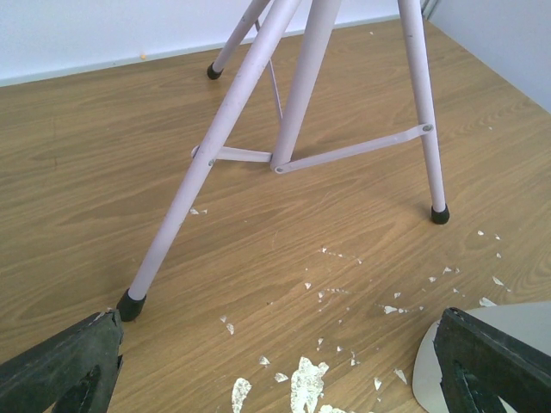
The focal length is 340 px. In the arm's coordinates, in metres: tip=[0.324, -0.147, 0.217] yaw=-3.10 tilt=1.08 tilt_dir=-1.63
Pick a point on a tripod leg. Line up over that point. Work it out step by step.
Tripod leg: pixel (280, 15)
Going straight down, the gripper lands at: (229, 406)
Error right in the picture ≈ 0.002 m
Error up in the picture ≈ 0.166 m
Picture right, in the arm's axes = (cos(yaw), sin(yaw)) = (cos(-3.10), sin(-3.10)) = (-0.999, -0.042)
Picture up, in the arm's axes = (-sin(yaw), cos(yaw)) = (0.042, -0.999)
Move = error right * picture right + error up * picture up = 0.002 * (-0.999, -0.042) + 0.166 * (0.042, -0.999) = (0.005, -0.166) m
Target = tip + move = (0.324, -0.147) + (0.005, -0.166) = (0.329, -0.313) m
Length of the move = sqrt(0.005^2 + (-0.166)^2) = 0.166 m
Already lined up (within 0.02 m)? 0.166 >= 0.02, so no
